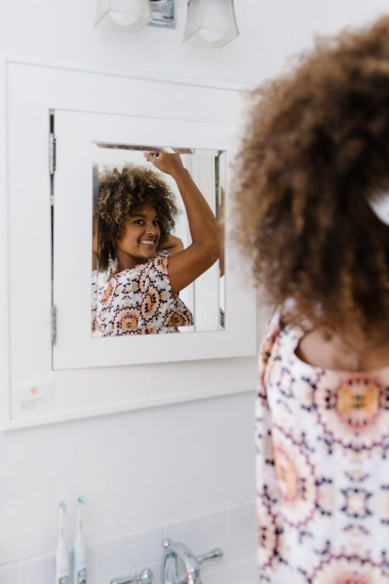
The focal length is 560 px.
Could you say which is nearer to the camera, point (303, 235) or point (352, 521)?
point (303, 235)

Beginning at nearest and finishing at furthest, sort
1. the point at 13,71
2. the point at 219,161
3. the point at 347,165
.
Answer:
1. the point at 347,165
2. the point at 13,71
3. the point at 219,161

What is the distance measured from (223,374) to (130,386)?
0.84 feet

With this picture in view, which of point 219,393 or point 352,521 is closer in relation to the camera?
point 352,521

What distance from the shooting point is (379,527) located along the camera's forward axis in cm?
55

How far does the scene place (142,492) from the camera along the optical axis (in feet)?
4.64

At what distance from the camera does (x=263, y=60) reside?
1.52 metres

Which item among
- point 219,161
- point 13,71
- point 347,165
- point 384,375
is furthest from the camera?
point 219,161

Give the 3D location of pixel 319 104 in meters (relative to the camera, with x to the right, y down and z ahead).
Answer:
(0.10, -0.15, 0.44)

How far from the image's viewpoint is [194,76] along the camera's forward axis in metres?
1.41

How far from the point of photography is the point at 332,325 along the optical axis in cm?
51

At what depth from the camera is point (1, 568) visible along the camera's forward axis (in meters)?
1.28

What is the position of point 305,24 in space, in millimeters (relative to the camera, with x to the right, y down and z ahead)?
(300, -719, 1474)

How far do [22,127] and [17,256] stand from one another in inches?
10.9

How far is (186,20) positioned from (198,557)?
132 centimetres

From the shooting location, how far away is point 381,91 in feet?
1.38

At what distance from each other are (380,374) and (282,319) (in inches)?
5.1

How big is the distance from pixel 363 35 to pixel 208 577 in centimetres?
140

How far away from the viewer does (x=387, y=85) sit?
0.42 metres

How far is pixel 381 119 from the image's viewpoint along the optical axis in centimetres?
42

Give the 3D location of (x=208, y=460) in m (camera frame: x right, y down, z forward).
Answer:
(0.04, 0.44, 1.50)

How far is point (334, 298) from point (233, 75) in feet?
3.78

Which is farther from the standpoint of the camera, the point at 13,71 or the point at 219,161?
the point at 219,161
